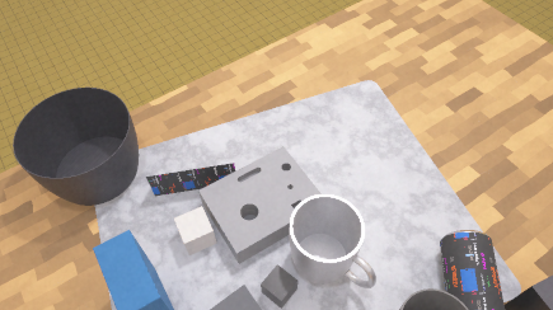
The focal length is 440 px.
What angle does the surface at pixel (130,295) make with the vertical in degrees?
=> 90
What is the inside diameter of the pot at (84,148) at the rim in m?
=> 0.17
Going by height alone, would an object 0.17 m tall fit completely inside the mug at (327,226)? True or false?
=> false
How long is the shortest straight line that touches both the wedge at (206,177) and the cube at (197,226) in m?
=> 0.06
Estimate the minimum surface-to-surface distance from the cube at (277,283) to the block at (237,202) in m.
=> 0.04
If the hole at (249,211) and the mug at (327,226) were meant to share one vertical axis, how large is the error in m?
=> 0.12
